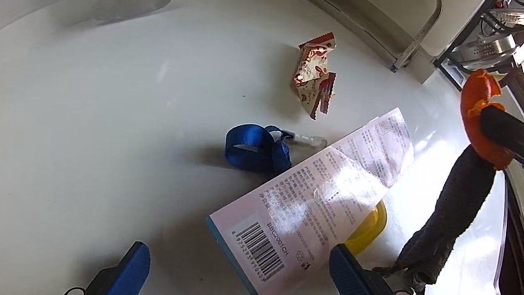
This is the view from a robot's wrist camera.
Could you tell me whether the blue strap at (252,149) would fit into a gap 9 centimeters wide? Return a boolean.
True
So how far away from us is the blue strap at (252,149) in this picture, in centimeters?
15.7 centimeters.
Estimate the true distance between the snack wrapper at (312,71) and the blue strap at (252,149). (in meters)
0.128 meters.
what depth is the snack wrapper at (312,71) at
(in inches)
8.8 inches.
